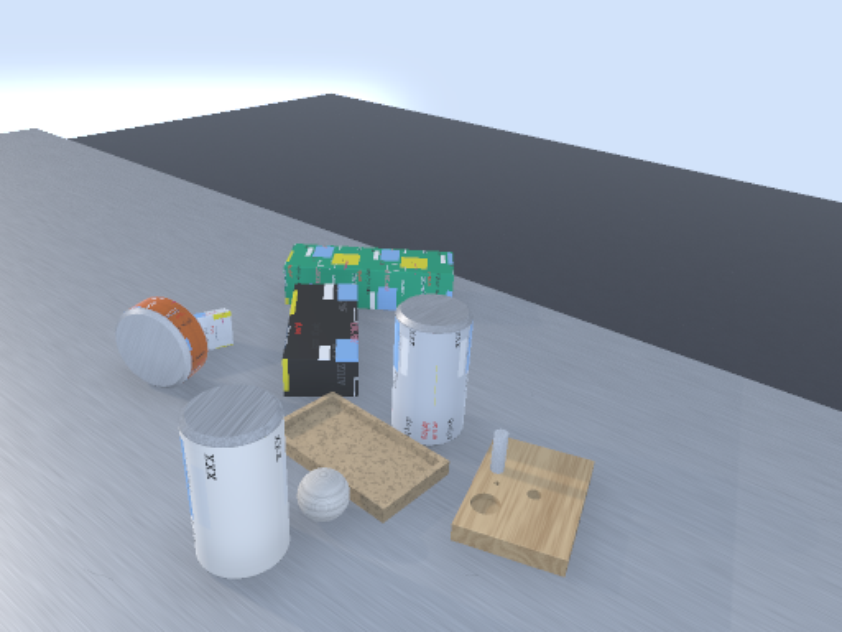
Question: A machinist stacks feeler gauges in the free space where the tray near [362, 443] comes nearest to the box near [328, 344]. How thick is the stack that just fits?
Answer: About 11 millimetres

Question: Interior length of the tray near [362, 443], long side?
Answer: About 132 millimetres

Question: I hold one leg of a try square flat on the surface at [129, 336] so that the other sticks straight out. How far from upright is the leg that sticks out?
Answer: About 90°

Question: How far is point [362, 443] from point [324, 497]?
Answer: About 103 millimetres

